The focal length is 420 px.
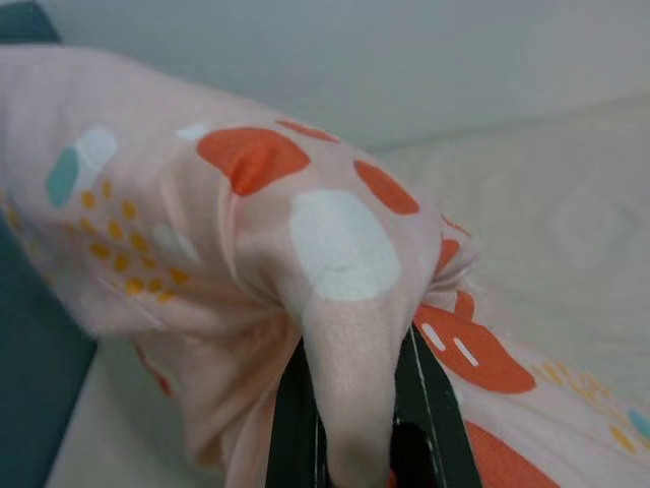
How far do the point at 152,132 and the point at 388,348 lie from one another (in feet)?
0.36

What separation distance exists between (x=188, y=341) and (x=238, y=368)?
0.02 m

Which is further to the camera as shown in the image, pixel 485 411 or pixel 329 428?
pixel 485 411

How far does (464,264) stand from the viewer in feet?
0.48

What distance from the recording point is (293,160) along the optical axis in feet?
0.32

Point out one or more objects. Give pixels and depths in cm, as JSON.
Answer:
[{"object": "pink pillow", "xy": [335, 306], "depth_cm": 6.7}]

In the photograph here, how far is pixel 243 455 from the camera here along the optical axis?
11.3 centimetres

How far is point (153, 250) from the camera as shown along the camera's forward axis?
125mm

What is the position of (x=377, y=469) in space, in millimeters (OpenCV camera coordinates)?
(8, 36, 65)

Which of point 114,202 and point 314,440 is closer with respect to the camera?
point 314,440

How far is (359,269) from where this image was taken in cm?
7.0

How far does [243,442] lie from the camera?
4.68 inches

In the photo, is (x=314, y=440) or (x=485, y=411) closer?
(x=314, y=440)

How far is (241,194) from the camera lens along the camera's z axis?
0.09 metres

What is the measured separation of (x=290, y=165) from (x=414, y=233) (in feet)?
0.10

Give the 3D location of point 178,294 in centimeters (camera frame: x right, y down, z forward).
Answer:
(-4.7, 1.6, 13.0)

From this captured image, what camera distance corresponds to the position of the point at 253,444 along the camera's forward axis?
0.11m

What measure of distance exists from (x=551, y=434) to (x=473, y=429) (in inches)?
1.59
